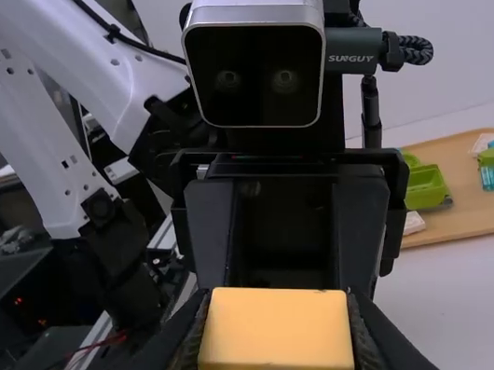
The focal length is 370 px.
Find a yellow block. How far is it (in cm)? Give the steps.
Position in the image: (272, 341)
Endpoints: (202, 340), (350, 340)
Span in the image = 350 − 202 = 148 px
Real span ≈ 3.2 cm
Distance = focal length × real span / span in the image = 370 × 3.2 / 148 = 8.0 cm
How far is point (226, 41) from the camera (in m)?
0.107
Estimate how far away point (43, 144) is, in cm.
32.8
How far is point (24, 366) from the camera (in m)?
0.521
